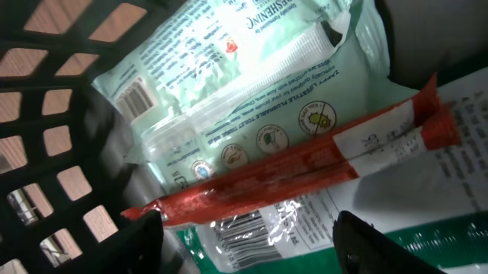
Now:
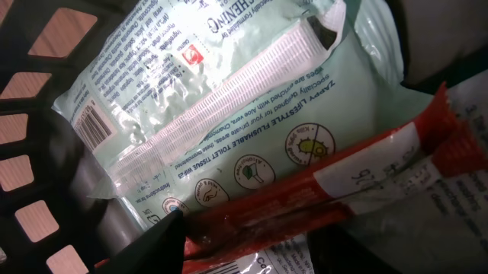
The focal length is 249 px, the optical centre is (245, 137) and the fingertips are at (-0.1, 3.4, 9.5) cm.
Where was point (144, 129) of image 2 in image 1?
[182, 103]
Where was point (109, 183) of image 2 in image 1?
[142, 149]
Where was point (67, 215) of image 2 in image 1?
[98, 179]
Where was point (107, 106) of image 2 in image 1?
[153, 82]
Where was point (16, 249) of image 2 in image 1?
[58, 205]
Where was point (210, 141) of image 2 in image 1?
[238, 114]
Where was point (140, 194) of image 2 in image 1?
[172, 158]
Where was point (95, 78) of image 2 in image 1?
[144, 59]
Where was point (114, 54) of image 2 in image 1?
[165, 40]
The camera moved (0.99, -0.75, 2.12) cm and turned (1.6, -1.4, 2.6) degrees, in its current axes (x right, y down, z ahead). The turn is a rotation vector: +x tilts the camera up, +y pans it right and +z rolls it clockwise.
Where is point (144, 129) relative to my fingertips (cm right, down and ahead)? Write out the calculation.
In image 1: (182, 103)
Lens distortion: small
With the camera's turn undone = (182, 103) rotated by (-1.6, 1.4, -2.6) degrees = (187, 113)
Shift in x = 187 - 144 = 43 px
Pixels from centre = 187 - 245 = -58 px
Depth = (focal length × move right - pixels from centre × move ahead) / shift = (249 × 0.99 - (-58) × 2.12) / 43 = (246.51 - (-122.96)) / 43 = 369.47 / 43 = 8.6 cm
Right of the camera = (x - centre x) × depth / focal length = (144 - 245) × 8.6 / 249 = -3.5 cm
Down from the camera = (y - centre y) × depth / focal length = (129 - 137) × 8.6 / 249 = -0.3 cm
Offset = (right, down, depth) - fingertips = (-3.5, -0.3, 8.6) - (-0.1, 3.4, 9.5) = (-3.4, -3.7, -0.9) cm
Would closing now pinch that exact spot? no
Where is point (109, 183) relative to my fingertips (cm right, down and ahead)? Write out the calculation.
In image 1: (142, 149)
Lens distortion: small
With the camera's turn undone = (142, 149) rotated by (-1.6, 1.4, -2.6) degrees = (150, 160)
Shift in x = 150 - 109 = 41 px
Pixels from centre = 150 - 245 = -95 px
Depth = (focal length × move right - pixels from centre × move ahead) / shift = (249 × 0.99 - (-95) × 2.12) / 41 = (246.51 - (-201.4)) / 41 = 447.91 / 41 = 10.9 cm
Right of the camera = (x - centre x) × depth / focal length = (109 - 245) × 10.9 / 249 = -6.0 cm
Down from the camera = (y - centre y) × depth / focal length = (183 - 137) × 10.9 / 249 = 2.0 cm
Offset = (right, down, depth) - fingertips = (-6.0, 2.0, 10.9) - (-0.1, 3.4, 9.5) = (-5.9, -1.4, 1.4) cm
Would closing now pinch that exact spot? no
